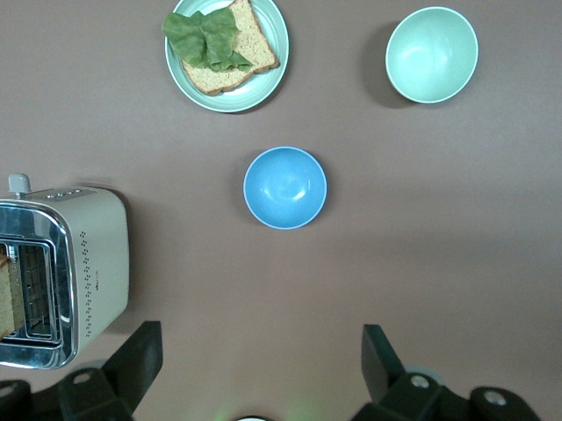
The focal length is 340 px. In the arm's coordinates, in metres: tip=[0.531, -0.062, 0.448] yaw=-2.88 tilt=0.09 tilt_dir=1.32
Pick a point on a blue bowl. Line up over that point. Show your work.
Blue bowl: pixel (285, 188)
Spot straight below the gripper: (288, 208)
Offset right in the image ~ -0.005 m
Offset up in the image ~ 0.036 m
Image right, in the arm's axes = (cos(yaw), sin(yaw)) = (cos(-2.88), sin(-2.88)) = (-0.966, -0.259)
Image up, in the arm's axes = (-sin(yaw), cos(yaw)) = (0.259, -0.966)
Move = offset right * image right + offset up * image up = -0.005 * (-0.966, -0.259) + 0.036 * (0.259, -0.966) = (0.014, -0.033) m
Goal = tip + move = (0.531, -0.062) + (0.014, -0.033) = (0.545, -0.095) m
Length of the move = sqrt(0.014**2 + (-0.033)**2) = 0.036 m
Lined up to begin with (within 0.02 m)? 0.036 >= 0.02, so no
